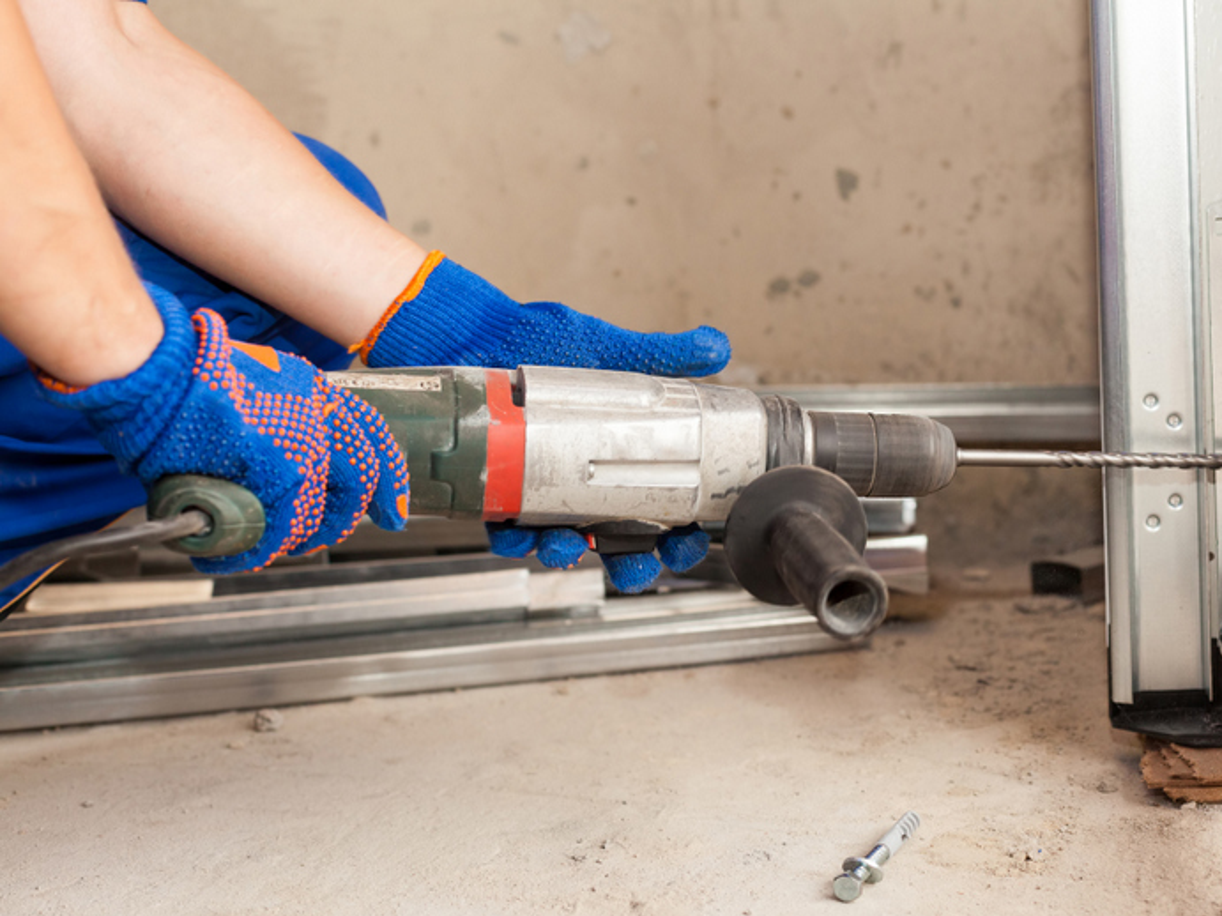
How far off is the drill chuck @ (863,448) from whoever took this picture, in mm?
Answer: 669 mm
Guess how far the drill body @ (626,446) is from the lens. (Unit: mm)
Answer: 648 mm
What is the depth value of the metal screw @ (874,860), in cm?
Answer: 69 cm
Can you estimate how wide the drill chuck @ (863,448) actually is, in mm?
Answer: 42 mm
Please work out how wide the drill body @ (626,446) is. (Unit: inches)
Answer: 3 in
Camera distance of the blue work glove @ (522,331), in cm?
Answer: 73 cm
